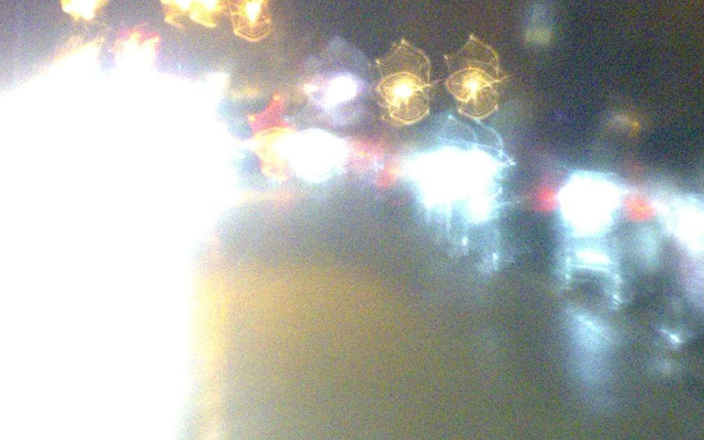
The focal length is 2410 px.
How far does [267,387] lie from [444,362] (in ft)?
5.47

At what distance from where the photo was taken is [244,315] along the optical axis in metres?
18.2

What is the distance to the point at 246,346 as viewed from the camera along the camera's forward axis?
52.7 ft

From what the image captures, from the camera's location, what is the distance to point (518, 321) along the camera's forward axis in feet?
59.9

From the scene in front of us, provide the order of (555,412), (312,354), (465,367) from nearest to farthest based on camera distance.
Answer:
(555,412)
(465,367)
(312,354)

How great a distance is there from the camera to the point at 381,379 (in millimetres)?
14199

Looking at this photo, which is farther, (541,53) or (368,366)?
(541,53)

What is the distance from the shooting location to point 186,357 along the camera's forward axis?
15083 millimetres

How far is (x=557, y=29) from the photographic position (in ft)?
127

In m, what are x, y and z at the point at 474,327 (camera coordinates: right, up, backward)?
(0.87, -0.76, -17.14)

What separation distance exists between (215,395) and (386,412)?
3.86 feet

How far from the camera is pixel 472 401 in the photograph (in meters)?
13.0

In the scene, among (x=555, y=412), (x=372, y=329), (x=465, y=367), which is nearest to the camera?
(x=555, y=412)

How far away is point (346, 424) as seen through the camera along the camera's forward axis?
12.1 metres

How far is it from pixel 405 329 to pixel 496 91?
21.3 m

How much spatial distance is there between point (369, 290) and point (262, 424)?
8822 millimetres

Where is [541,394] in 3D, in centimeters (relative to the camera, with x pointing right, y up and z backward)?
(105, -96, -1344)

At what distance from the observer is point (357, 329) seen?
57.6 ft

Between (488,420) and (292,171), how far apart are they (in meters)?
40.9

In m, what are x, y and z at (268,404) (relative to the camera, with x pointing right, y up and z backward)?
(-0.44, -0.97, -12.81)

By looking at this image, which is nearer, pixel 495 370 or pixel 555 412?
pixel 555 412

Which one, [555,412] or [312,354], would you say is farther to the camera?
[312,354]

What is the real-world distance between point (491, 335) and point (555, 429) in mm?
4972
